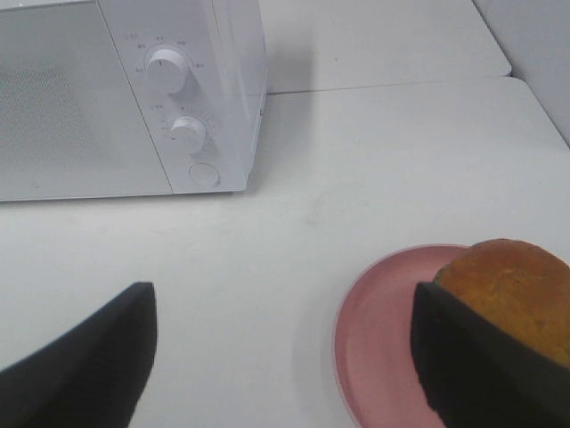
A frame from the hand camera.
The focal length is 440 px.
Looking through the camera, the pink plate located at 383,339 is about 38.6 cm away.
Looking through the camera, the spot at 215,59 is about 42.8 cm away.
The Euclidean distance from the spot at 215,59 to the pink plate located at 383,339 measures 29.9 cm.
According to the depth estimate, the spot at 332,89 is 71.2 cm from the camera.
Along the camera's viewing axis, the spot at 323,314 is 41.7 cm out.
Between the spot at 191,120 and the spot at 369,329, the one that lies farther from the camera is the spot at 191,120.
